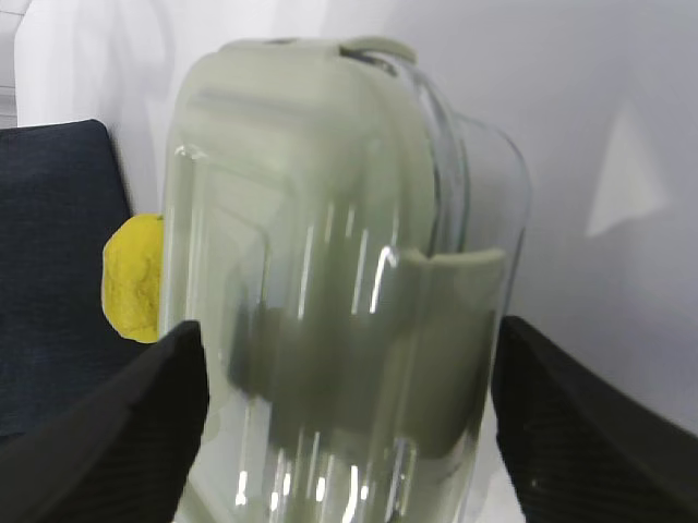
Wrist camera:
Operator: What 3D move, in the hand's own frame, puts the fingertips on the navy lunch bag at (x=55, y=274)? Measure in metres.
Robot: 0.165 m left / 0.073 m down / 0.180 m forward
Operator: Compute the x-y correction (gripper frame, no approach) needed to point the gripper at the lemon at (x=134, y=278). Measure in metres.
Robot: 0.101 m left / 0.052 m down
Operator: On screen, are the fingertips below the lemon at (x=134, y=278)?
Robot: yep
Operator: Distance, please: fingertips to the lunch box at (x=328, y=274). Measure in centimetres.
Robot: 3.0 cm
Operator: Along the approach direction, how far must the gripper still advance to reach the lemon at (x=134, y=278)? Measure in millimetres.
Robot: 136 mm
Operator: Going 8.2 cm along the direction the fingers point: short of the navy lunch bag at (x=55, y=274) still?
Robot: yep
